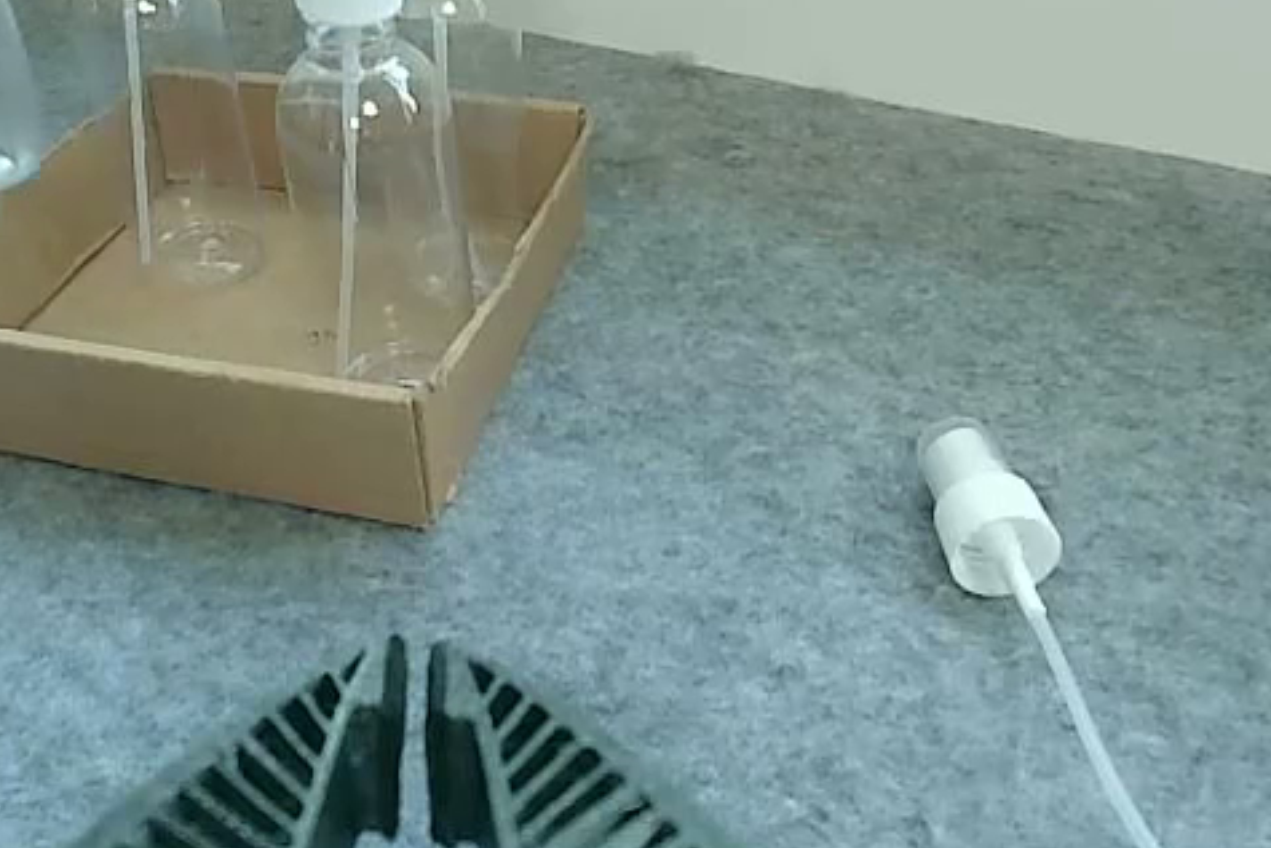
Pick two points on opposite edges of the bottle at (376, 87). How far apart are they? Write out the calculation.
Real span ≈ 3.6 cm
Opposite edges: (279, 101), (435, 79)
Span in pixels = √((435 − 279)² + (101 − 79)²) = 158 px
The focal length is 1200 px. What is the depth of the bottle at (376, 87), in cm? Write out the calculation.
Depth = focal length × real span / span in pixels = 1200 × 3.6 / 158 = 27.3 cm
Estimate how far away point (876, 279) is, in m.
0.36
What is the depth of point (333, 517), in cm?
29.5
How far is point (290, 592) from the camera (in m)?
0.28
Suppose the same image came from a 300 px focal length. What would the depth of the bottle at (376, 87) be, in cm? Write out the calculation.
Depth = focal length × real span / span in pixels = 300 × 3.6 / 158 = 6.8 cm
